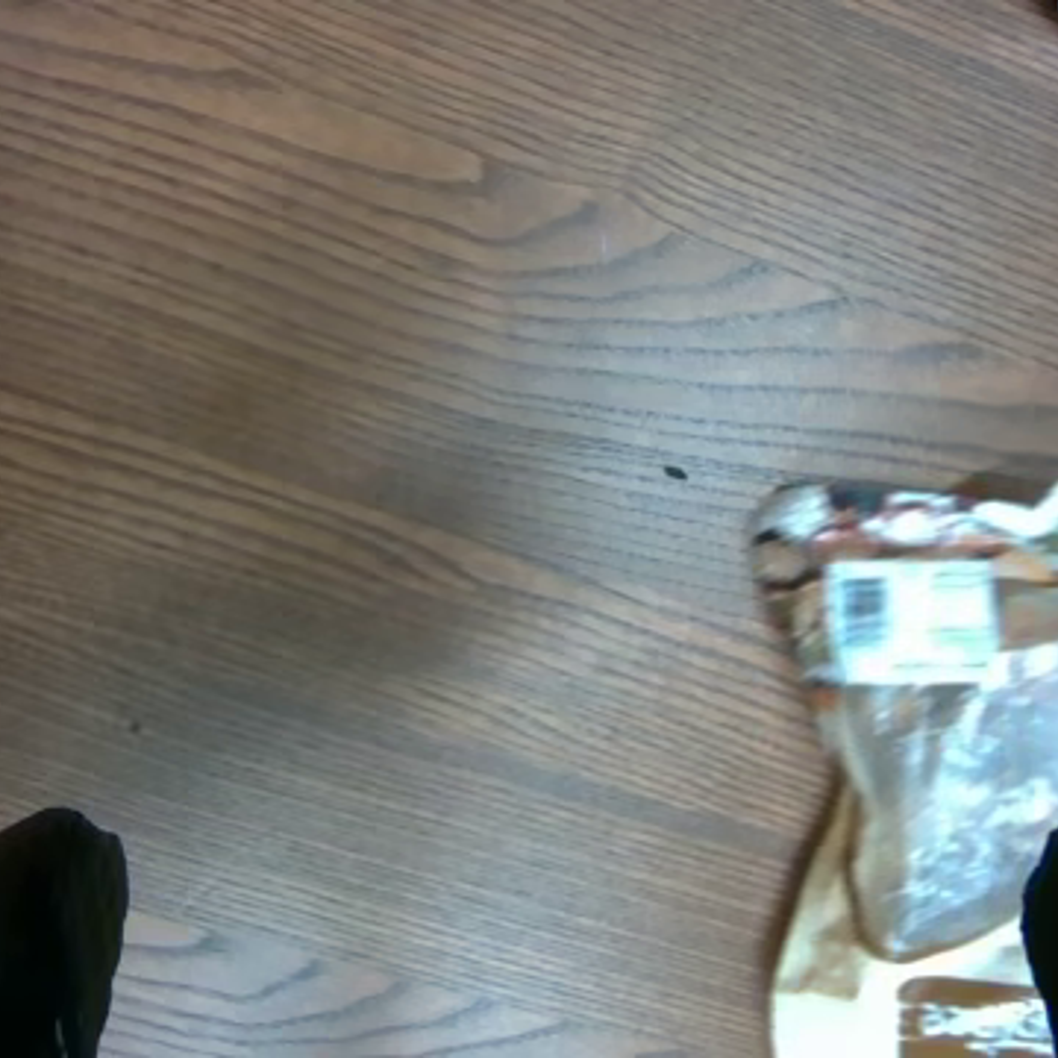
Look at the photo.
distance camera to the white barcode label at pixel (906, 606) (millimetres) = 350
the white barcode label at pixel (906, 606) grip opening (millimetres) = 45
the white barcode label at pixel (906, 606) major axis length (millimetres) = 64
